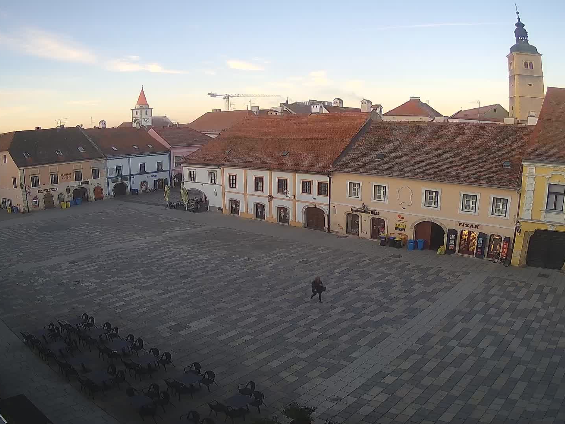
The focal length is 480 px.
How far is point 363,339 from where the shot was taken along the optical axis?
19.0 m

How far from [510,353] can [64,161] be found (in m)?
48.8

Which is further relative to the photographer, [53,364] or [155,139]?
[155,139]

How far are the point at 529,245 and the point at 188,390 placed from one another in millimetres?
21466

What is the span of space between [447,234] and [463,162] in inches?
184

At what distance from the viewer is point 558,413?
45.3ft

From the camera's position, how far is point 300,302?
908 inches

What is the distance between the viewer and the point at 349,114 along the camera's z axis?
39964 mm

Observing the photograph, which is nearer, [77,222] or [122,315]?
[122,315]

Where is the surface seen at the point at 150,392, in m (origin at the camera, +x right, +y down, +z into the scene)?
(-3.95, 5.42, 14.78)

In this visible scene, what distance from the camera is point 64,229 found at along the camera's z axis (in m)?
41.1

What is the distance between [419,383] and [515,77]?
51837 millimetres

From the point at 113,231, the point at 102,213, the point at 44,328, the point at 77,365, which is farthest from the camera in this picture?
the point at 102,213

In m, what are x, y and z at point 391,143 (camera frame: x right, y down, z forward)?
(8.07, -5.07, 35.16)

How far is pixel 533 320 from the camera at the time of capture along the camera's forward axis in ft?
66.3

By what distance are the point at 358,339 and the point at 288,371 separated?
12.0 feet

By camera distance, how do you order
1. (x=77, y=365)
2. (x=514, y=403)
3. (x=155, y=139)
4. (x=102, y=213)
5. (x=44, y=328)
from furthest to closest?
(x=155, y=139), (x=102, y=213), (x=44, y=328), (x=77, y=365), (x=514, y=403)

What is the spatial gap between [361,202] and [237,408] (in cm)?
2228

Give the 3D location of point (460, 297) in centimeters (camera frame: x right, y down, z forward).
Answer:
(873, 418, 2303)

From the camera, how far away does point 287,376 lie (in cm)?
1653

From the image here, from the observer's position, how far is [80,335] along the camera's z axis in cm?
1932

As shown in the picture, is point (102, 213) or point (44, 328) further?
point (102, 213)

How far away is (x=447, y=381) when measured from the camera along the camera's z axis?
15.8m
